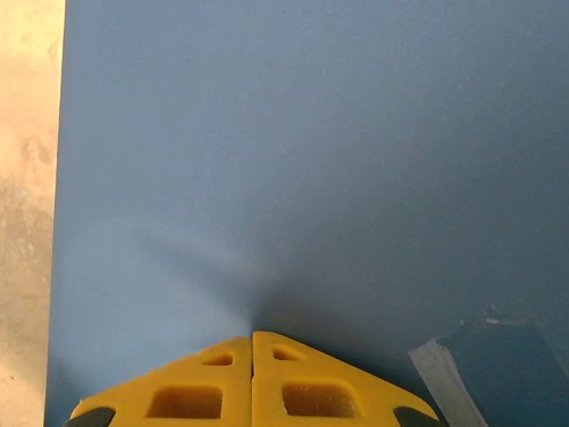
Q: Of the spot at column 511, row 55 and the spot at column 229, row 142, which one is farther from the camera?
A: the spot at column 229, row 142
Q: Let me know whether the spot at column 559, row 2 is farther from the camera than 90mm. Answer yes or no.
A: no
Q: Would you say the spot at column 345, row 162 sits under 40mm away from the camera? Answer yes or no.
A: no
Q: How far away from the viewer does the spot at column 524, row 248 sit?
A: 63mm
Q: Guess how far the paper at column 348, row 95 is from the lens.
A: 70mm
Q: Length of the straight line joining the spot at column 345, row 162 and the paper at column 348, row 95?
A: 11mm
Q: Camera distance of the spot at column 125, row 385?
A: 70mm
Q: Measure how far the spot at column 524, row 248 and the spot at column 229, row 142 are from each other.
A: 51mm
